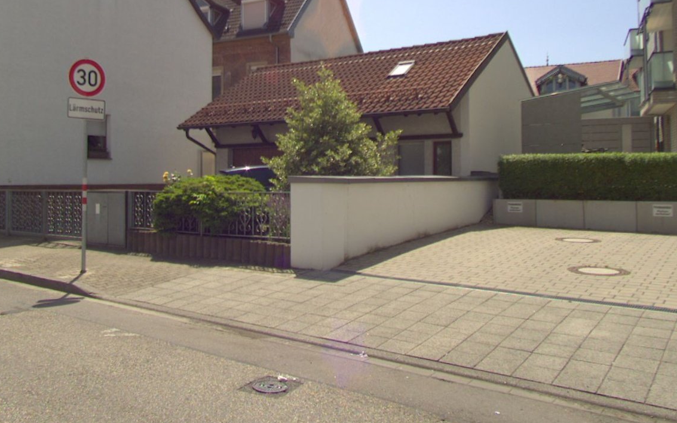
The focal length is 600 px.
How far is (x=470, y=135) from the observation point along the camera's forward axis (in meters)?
15.5

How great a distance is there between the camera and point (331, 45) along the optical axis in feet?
108

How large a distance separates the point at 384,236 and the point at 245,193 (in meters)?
2.53

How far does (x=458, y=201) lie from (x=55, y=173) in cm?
1177

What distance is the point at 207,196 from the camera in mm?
9955

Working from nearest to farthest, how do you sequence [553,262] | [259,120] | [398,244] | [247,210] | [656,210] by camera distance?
[553,262] → [247,210] → [398,244] → [656,210] → [259,120]

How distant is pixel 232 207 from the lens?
9.77m

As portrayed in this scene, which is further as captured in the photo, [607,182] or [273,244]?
[607,182]

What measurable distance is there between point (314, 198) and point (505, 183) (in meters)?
7.22

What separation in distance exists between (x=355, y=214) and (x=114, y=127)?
1231cm

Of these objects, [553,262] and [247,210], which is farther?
[247,210]

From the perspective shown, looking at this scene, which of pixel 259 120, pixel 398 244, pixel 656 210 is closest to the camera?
pixel 398 244

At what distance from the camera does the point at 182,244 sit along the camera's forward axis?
409 inches

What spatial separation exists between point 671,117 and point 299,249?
18232mm

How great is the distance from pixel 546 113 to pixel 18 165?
1455 centimetres

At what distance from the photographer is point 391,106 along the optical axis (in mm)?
15158

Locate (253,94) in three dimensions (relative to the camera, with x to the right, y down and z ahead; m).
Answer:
(-2.83, -3.74, 19.31)

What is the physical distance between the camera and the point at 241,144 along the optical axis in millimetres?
18933

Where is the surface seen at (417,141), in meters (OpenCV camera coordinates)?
(2.09, -1.84, 16.36)

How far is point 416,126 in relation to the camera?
1612 centimetres

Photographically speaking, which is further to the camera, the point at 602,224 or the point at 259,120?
the point at 259,120

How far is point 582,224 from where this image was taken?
13.6 metres

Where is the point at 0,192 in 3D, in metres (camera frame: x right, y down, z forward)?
(-9.33, -0.48, 15.57)
